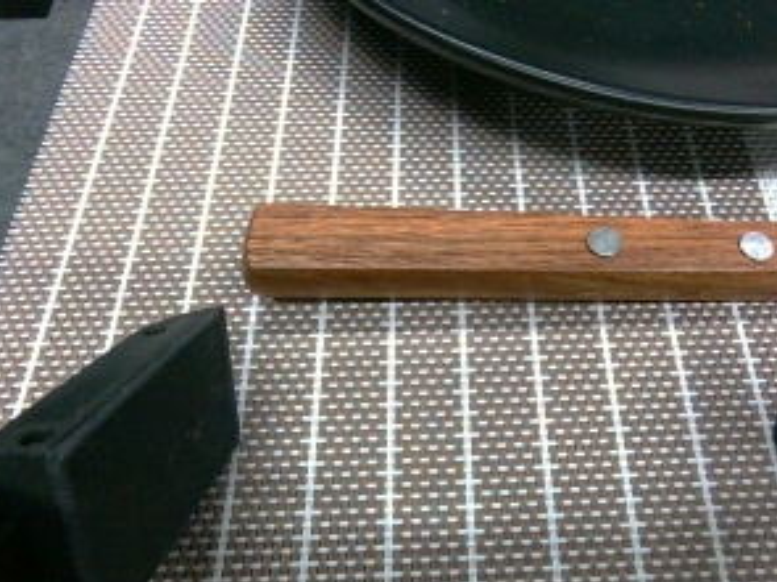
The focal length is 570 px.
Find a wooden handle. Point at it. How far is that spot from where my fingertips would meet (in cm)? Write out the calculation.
Where the fingertips would meet: pixel (501, 354), depth ≈ 11.4 cm
Wooden handle: pixel (322, 251), depth ≈ 9.6 cm
Ahead = object depth − fingertip depth = 9.6 − 11.4 = -1.8 cm
Right of the fingertips ≈ -3.1 cm
Down from the fingertips ≈ -1.8 cm
Distance = √(ahead² + right² + down²) = √((-1.8)² + (-3.1)² + (-1.8)²) = 4.0 cm
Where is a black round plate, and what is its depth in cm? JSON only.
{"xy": [746, 61], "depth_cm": 12.1}
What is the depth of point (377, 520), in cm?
8.9
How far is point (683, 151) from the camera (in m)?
0.122
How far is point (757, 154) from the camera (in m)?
0.122
